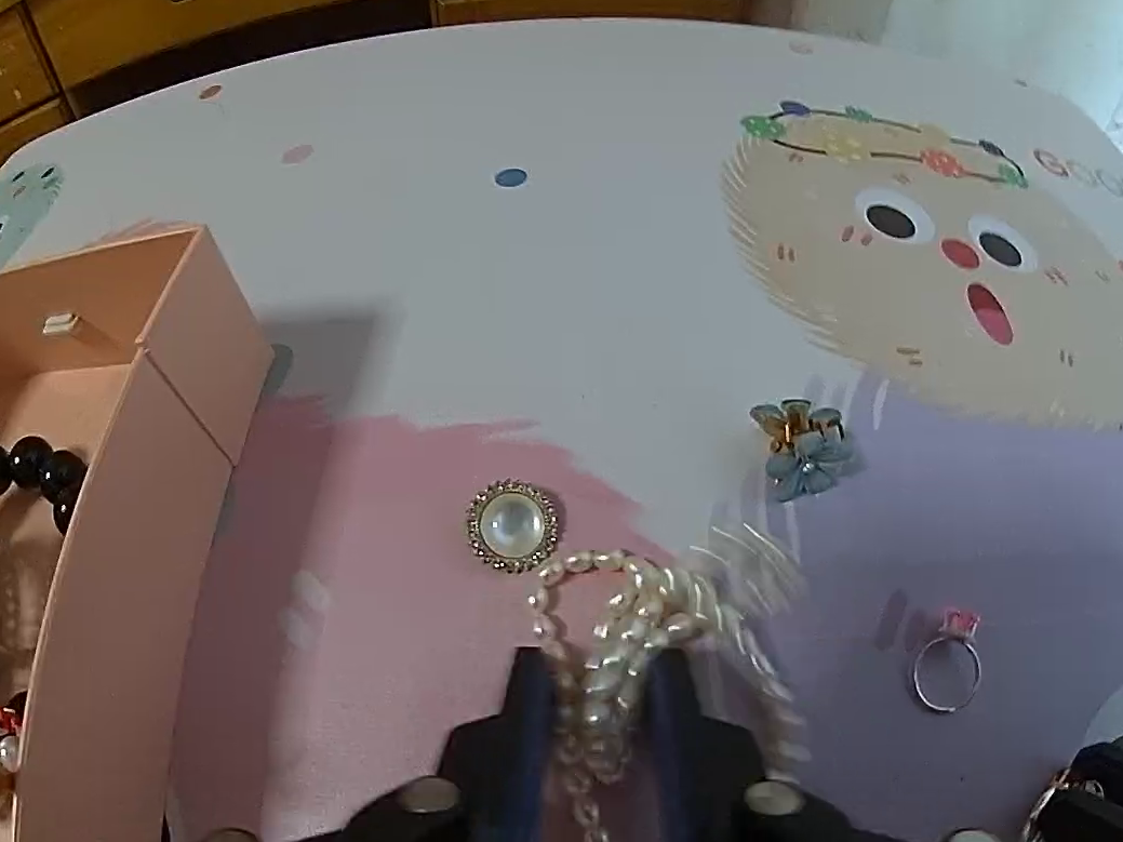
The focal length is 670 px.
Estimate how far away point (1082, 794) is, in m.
0.10
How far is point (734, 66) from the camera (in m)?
0.24
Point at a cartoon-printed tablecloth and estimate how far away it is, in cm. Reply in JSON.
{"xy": [592, 227], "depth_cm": 18.7}
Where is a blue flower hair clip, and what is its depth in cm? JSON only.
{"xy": [802, 446], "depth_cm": 14.0}
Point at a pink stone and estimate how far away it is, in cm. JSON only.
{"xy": [946, 675], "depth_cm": 12.8}
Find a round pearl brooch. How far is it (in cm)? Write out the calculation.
Location: (512, 525)
Edges: (466, 511), (559, 542)
Apparent size = sqrt((559 - 466)**2 + (542 - 511)**2) = 98 px
Real size ~ 2.2 cm
Depth = focal length * real size / apparent size = 670 * 2.2 / 98 = 15.0 cm
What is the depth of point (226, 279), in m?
0.13
